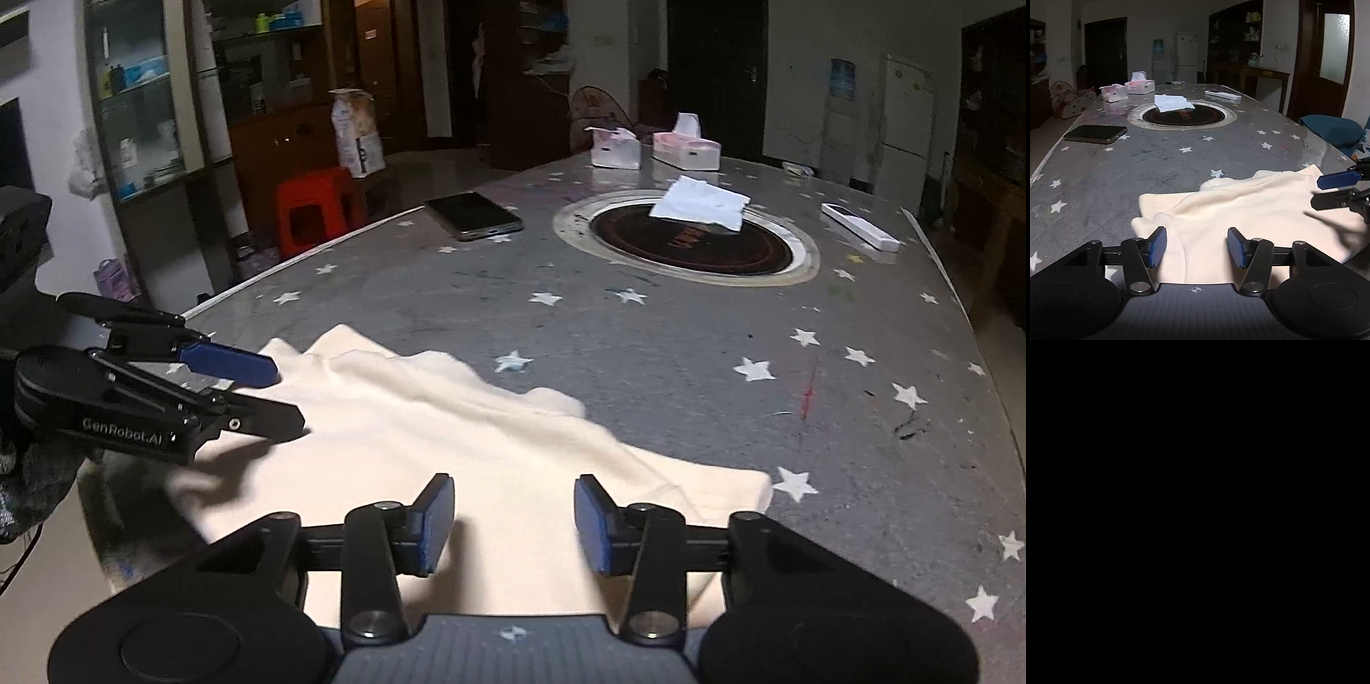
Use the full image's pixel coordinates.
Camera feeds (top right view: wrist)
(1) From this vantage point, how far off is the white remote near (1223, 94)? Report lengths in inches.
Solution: 30.0 in
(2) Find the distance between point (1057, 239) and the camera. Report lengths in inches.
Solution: 6.6 in
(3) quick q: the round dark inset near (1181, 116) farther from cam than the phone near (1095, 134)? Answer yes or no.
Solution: Yes
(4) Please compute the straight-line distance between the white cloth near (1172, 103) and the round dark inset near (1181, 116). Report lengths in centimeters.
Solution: 12.9 cm
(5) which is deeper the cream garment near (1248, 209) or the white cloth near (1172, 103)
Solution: The white cloth
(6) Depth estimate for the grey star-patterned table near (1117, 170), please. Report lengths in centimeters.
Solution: 28.9 cm
